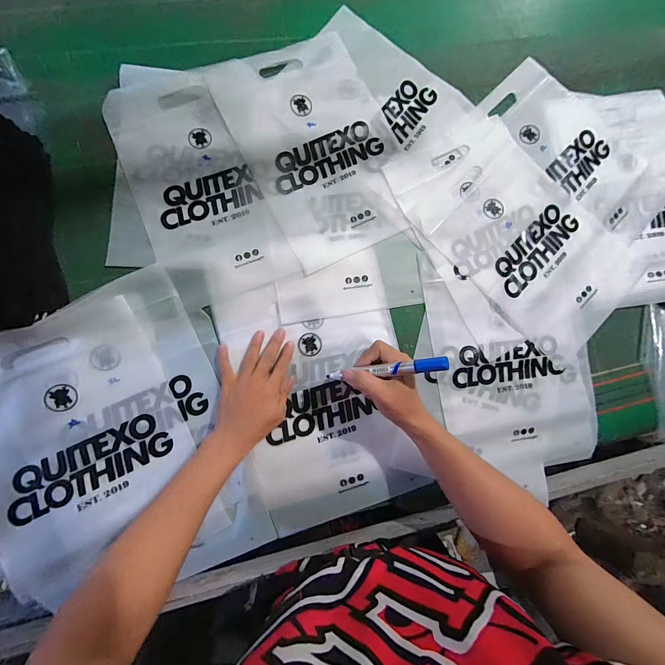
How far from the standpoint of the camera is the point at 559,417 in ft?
1.737

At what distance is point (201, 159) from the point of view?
0.521 m

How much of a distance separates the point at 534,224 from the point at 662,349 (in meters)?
0.307

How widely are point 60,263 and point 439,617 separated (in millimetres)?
623

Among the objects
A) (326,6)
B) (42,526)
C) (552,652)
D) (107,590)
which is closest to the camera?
(552,652)

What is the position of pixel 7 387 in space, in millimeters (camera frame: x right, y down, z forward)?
(-419, 71, 413)

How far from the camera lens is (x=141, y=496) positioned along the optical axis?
0.440 meters

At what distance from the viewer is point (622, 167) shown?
58.4 cm

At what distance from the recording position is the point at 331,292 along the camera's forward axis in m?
0.508

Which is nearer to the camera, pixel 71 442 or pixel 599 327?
pixel 71 442

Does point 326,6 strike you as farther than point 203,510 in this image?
Yes

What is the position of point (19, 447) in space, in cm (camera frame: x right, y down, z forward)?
(-40.2, 14.8, 41.2)

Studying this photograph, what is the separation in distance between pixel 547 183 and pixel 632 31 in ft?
1.337

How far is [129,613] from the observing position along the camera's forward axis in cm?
29.0

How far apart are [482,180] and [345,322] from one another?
1.135ft

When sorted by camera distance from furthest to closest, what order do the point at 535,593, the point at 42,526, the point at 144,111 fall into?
the point at 144,111 → the point at 42,526 → the point at 535,593

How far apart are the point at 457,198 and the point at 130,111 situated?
551mm

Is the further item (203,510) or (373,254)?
(373,254)

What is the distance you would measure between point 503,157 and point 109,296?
67.3 cm

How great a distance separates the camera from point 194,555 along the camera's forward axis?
1.481 feet

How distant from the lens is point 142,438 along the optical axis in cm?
45.1

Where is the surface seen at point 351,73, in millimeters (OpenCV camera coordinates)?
(33, -449, 555)

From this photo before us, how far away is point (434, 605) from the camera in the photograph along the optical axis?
0.279 m
